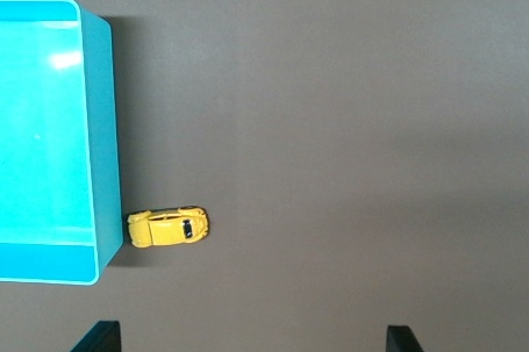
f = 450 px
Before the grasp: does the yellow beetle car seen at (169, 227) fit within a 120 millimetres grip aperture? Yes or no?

yes

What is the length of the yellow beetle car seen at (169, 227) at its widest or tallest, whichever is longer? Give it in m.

Probably 0.109 metres.

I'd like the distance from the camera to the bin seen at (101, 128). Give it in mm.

That's 539 millimetres.

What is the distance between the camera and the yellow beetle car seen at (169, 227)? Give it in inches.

23.0 inches.

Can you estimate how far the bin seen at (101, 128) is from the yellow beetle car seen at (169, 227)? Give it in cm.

Around 14.9 centimetres, point to point.

